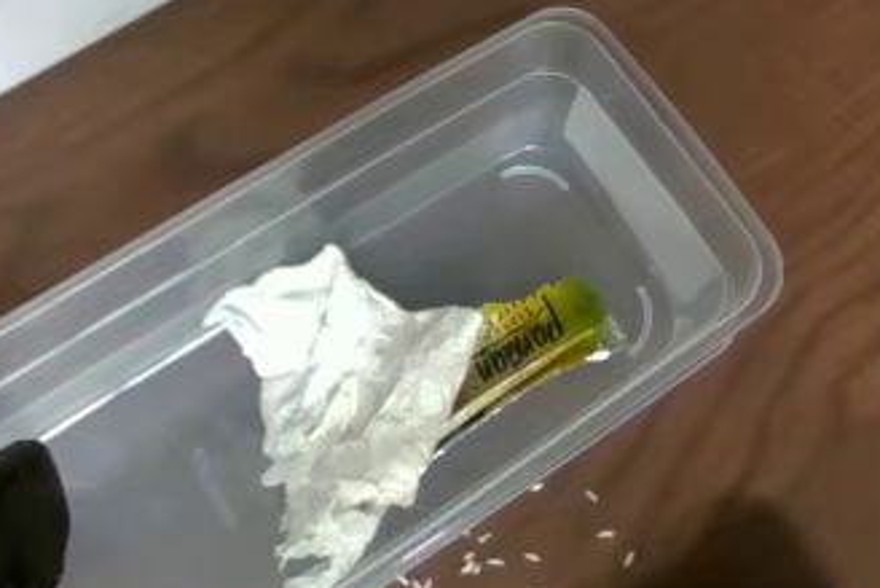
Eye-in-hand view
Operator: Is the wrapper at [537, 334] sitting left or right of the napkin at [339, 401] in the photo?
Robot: right
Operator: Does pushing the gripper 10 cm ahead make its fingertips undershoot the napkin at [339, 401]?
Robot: yes
